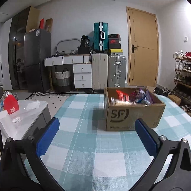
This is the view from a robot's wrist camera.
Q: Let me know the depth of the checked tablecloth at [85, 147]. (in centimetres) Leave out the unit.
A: 23.0
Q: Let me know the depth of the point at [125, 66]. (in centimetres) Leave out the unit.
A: 159.7
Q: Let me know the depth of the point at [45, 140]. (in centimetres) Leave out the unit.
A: 6.6
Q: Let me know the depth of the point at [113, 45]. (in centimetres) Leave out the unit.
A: 161.2
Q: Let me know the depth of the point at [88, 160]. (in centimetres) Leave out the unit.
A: 18.7
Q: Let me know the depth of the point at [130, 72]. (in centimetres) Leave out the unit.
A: 218.5
